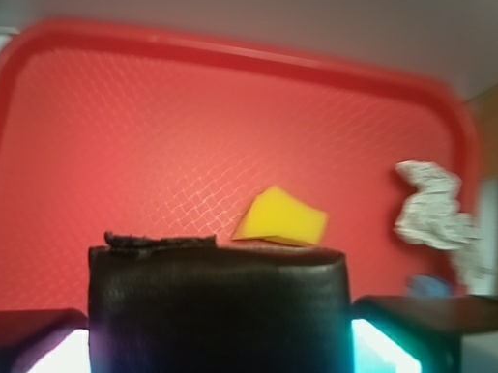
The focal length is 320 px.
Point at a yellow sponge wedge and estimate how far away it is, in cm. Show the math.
Position in the image: (279, 216)
Endpoints: (278, 242), (283, 189)
Size in the image = sqrt((283 - 278)**2 + (242 - 189)**2) = 53 px
Physical size ~ 3.9 cm
Distance from the camera = focal length * physical size / size in the image = 320 * 3.9 / 53 = 23.5 cm
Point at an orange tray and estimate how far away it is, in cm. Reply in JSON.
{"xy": [155, 124], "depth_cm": 25.8}
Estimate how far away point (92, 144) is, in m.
0.255
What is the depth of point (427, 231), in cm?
23.7
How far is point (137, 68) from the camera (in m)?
0.262
